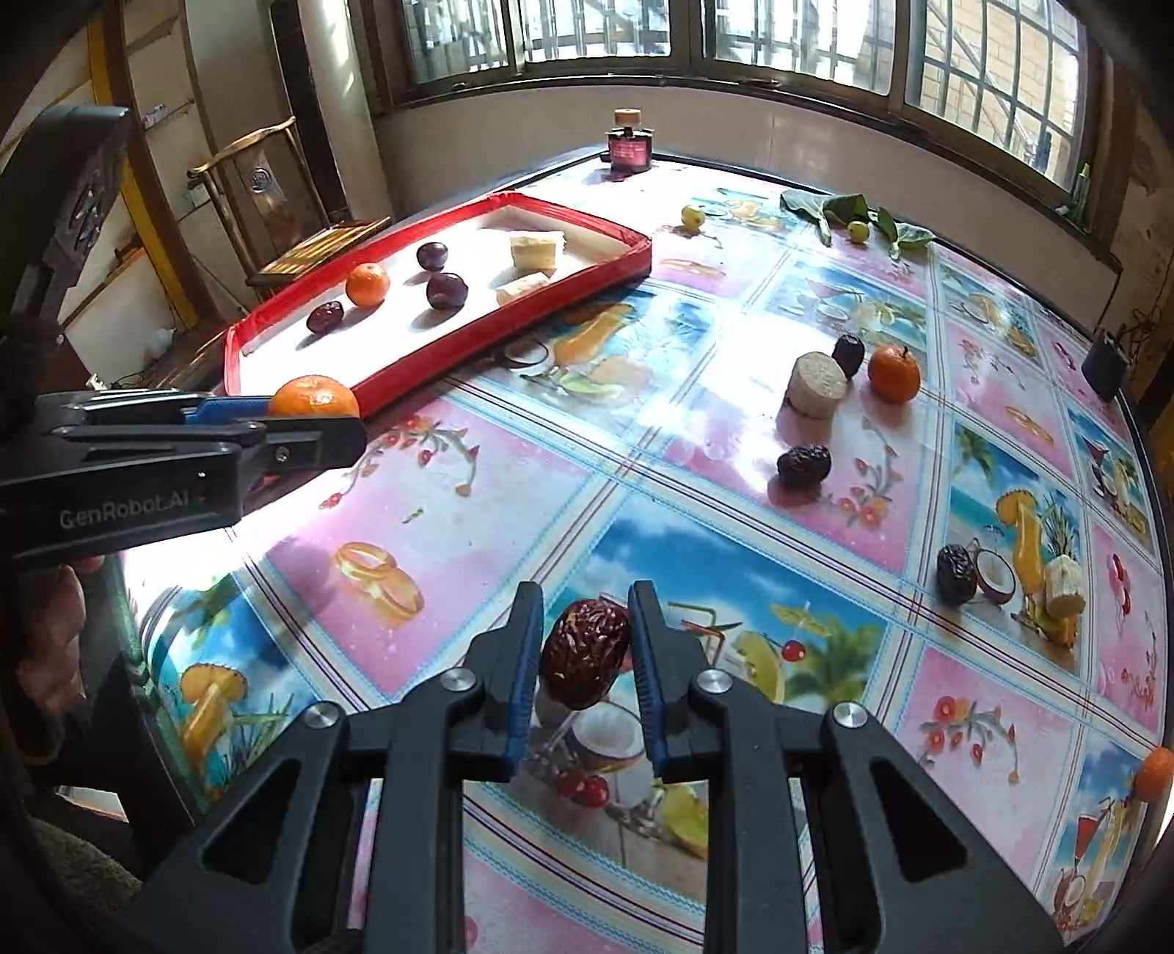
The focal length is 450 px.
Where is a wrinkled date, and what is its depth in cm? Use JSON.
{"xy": [585, 647], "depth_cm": 9.8}
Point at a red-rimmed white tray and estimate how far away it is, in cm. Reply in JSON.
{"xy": [413, 356], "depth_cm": 21.2}
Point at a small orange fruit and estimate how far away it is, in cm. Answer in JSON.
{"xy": [368, 282], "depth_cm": 28.0}
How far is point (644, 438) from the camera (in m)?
0.205
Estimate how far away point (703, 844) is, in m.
0.103
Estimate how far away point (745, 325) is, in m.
0.254
